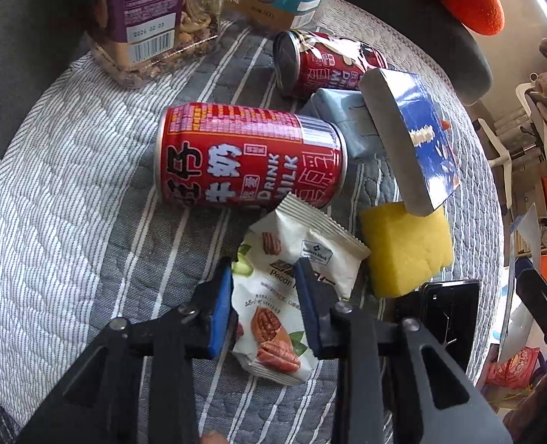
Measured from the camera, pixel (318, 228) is 11.1 cm away.
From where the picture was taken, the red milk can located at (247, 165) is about 9.0 cm away.
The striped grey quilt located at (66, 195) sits 9.7 cm from the camera.
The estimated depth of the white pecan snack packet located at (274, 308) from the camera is 10.8 cm.
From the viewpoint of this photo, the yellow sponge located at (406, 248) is 13.0 cm away.
